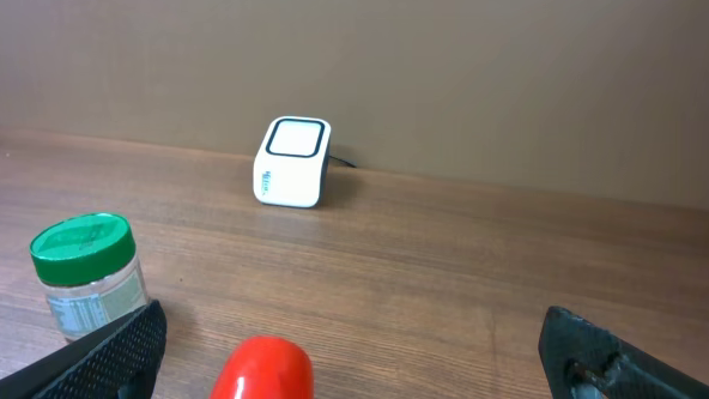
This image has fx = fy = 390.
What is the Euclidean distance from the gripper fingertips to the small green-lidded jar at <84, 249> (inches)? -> 10.3 in
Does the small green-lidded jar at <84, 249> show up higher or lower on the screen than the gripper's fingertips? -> higher
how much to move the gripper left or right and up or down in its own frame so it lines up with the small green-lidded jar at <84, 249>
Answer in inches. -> left by 7.5 in and down by 3.4 in
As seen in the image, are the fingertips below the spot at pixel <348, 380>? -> no
